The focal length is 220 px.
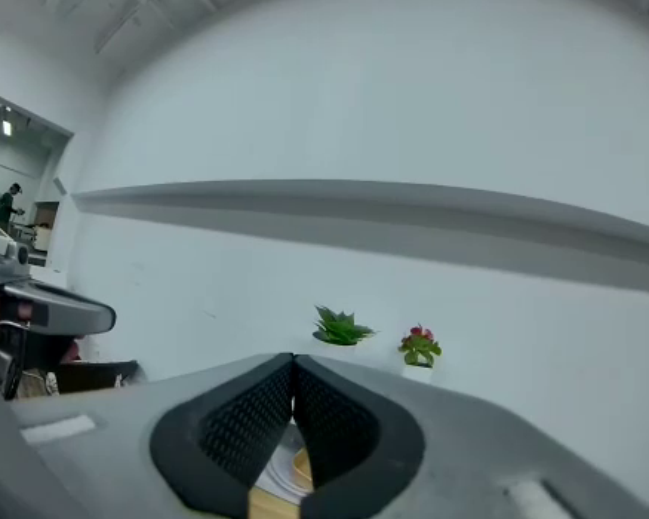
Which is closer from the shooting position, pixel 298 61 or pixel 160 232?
pixel 298 61

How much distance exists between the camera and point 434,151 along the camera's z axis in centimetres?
50.3

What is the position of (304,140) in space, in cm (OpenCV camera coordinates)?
(-5.5, -35.5, 61.1)

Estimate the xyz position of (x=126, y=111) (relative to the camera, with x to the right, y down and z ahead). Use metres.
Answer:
(-1.520, -1.148, 1.140)

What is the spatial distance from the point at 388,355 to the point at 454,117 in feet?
2.237

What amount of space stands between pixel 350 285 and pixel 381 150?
39.6cm

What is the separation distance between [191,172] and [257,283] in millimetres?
505

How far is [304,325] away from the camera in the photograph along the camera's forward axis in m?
0.708

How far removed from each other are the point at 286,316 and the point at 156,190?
911 mm

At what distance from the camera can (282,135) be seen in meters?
0.638

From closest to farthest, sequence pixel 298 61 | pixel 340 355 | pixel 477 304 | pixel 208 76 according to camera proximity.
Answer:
pixel 340 355 → pixel 477 304 → pixel 298 61 → pixel 208 76

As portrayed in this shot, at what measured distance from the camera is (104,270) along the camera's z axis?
1.139m

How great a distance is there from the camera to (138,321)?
954 mm

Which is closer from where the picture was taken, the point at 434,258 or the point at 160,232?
the point at 434,258

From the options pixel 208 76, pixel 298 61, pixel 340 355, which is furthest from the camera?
pixel 208 76

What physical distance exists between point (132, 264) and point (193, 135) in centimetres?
83.1

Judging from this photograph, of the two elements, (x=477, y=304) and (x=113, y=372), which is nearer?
(x=477, y=304)

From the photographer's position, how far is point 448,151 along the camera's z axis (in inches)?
19.45

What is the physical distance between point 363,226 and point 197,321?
0.756 meters

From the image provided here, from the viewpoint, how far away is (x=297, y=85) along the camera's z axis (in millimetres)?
656

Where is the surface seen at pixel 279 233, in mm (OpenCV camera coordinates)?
(-160, -92, 778)

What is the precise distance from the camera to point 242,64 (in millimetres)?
777

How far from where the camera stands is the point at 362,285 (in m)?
0.677
